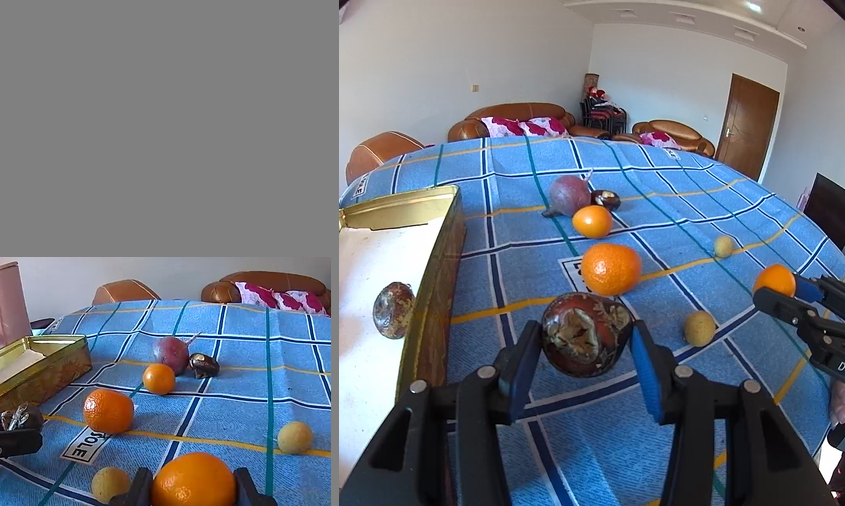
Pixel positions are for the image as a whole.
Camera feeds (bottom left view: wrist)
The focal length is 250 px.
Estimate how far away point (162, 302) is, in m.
0.473
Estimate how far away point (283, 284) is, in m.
2.640
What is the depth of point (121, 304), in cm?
49.6
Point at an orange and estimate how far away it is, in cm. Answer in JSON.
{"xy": [194, 491], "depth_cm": 9.6}
